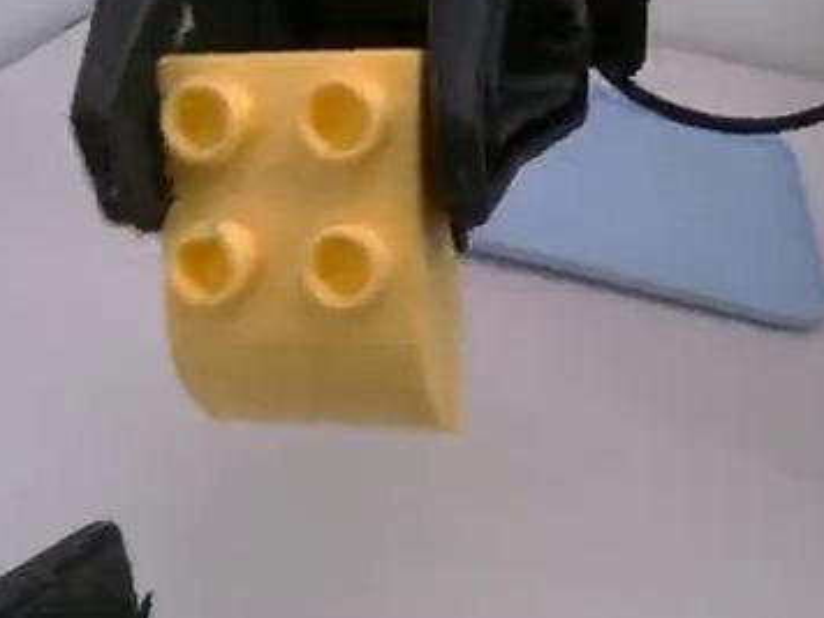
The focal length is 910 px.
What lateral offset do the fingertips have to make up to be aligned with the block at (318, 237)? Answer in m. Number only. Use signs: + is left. +0.023
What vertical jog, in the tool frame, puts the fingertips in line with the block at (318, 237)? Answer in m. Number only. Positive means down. -0.030
